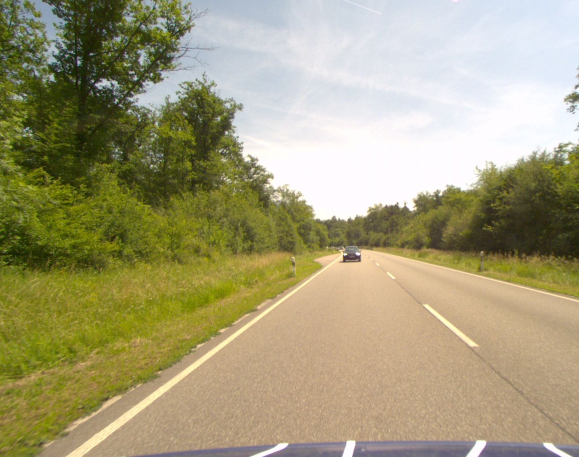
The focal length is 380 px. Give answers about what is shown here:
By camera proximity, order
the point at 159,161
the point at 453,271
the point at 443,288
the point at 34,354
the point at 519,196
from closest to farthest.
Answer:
the point at 34,354 < the point at 443,288 < the point at 453,271 < the point at 519,196 < the point at 159,161

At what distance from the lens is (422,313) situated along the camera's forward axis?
8691 millimetres

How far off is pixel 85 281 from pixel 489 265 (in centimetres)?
2028

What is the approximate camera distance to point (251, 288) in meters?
16.6

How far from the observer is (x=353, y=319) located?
28.0 ft

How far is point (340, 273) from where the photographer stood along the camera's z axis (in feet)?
74.8

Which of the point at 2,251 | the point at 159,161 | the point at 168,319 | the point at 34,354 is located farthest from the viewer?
the point at 159,161

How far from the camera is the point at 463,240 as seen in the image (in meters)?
38.3

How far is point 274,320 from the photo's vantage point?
9.07 meters

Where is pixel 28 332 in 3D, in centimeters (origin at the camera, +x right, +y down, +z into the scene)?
(-406, 170, 686)

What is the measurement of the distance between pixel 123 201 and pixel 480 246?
2895cm

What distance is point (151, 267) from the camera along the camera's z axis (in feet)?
58.2

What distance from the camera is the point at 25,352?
21.0ft

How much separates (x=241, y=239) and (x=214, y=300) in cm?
1664

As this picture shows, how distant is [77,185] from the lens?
1850 centimetres

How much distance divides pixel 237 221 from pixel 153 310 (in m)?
24.1

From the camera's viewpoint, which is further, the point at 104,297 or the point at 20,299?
the point at 104,297

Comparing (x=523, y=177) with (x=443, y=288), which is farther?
(x=523, y=177)

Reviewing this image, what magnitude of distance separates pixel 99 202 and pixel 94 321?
11470 millimetres

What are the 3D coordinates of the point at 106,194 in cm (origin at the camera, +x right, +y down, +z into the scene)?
(-805, -145, 1934)

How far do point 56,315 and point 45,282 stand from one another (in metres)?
3.46

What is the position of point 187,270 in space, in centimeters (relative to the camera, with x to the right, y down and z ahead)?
(-446, 200, 1871)

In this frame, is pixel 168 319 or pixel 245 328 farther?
pixel 168 319
